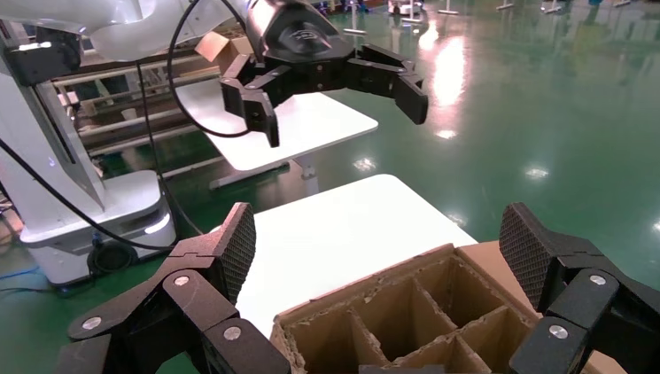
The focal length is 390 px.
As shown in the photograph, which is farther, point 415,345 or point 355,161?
point 355,161

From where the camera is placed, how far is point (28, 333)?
67.08 inches

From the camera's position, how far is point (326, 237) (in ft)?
3.27

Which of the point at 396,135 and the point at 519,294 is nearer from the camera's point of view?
the point at 519,294

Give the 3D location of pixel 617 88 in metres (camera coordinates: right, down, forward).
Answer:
(2.559, -0.879, 3.288)

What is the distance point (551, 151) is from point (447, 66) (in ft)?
6.45

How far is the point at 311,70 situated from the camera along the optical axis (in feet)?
1.06

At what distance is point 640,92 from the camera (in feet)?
10.42

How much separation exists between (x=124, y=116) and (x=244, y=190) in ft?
2.76

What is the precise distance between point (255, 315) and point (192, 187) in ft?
6.39

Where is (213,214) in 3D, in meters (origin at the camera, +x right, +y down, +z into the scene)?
(-0.686, 0.161, 2.313)

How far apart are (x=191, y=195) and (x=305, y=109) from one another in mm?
1174

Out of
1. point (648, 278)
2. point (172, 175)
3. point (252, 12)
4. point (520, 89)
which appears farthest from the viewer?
point (520, 89)

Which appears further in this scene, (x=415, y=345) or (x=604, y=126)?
(x=604, y=126)

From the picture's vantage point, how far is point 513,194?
85.36 inches

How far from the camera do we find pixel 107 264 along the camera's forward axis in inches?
73.37

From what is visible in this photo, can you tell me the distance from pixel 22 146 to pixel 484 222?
6.840ft

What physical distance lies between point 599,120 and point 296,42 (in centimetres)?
325.5

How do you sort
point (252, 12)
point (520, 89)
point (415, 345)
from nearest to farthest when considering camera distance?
1. point (252, 12)
2. point (415, 345)
3. point (520, 89)

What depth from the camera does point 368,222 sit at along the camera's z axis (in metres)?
1.03

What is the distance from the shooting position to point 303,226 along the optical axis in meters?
1.05

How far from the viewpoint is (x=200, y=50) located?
1885mm

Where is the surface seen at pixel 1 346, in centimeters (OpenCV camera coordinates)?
(-136.5, 66.7, 165.7)
